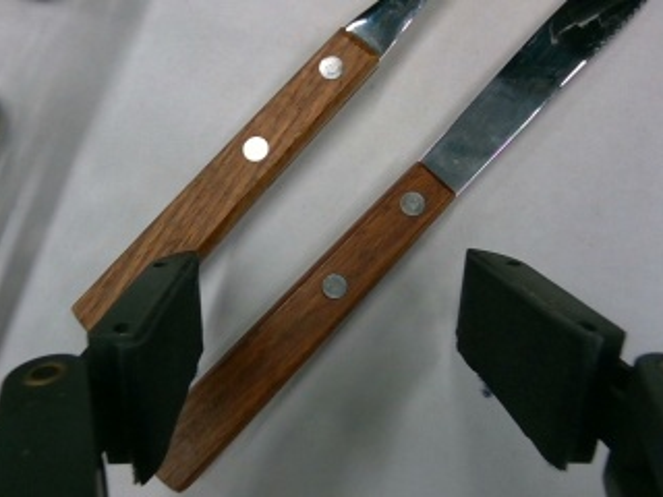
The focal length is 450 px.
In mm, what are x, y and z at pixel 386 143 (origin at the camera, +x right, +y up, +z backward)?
(14, 28, -121)

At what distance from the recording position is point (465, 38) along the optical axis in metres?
0.124

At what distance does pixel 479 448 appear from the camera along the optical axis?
11.4 cm

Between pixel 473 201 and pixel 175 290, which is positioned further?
pixel 473 201

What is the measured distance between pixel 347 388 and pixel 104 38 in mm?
117

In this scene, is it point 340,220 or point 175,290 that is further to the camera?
point 340,220

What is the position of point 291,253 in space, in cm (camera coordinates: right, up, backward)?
(-1.1, -0.1, -11.7)

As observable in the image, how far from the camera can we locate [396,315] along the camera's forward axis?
117 millimetres

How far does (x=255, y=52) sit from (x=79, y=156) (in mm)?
56

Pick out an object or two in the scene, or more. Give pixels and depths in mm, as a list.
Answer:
- knife handle [322, 301]: 107 mm
- fork handle [249, 164]: 108 mm

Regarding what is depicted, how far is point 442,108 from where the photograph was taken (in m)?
0.122

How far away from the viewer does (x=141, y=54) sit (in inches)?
4.78

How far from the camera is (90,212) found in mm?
117

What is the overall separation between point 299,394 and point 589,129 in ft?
0.334

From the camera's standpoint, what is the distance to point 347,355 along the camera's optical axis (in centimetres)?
11.5

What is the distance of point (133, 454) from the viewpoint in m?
0.063

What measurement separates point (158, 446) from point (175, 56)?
0.333 ft
